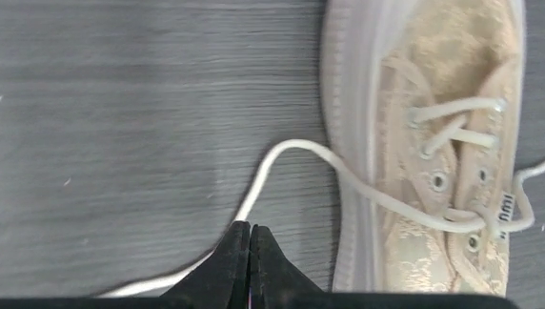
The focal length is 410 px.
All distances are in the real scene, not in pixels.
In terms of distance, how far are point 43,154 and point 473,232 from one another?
0.663ft

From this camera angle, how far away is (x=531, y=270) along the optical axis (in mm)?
284

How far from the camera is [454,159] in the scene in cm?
19.0

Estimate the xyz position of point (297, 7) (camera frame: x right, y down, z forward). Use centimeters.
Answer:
(1.2, -7.3, 21.2)

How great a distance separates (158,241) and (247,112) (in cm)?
7.9

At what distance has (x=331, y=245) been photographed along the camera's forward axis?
0.23 metres

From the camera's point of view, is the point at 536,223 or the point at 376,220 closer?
the point at 376,220

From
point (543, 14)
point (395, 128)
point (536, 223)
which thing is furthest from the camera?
point (536, 223)

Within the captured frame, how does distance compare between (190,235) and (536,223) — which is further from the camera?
(536,223)

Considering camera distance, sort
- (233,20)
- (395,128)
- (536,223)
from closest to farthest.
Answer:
(395,128), (233,20), (536,223)

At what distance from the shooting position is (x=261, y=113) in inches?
8.37

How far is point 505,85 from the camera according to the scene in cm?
19.9

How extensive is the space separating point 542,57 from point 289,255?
198 millimetres

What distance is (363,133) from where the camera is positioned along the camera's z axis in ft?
0.61

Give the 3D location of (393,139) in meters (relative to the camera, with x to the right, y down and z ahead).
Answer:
(0.052, -0.006, 0.181)

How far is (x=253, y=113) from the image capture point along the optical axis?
0.694 ft

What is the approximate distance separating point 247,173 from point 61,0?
0.12m

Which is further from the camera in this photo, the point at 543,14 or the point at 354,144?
the point at 543,14

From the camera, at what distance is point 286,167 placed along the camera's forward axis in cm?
22.0

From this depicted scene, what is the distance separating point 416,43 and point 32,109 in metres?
0.17

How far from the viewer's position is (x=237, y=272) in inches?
3.76

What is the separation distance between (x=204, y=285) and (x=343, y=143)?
0.432 feet

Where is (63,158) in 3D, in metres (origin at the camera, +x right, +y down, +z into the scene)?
(-0.097, 0.002, 0.186)
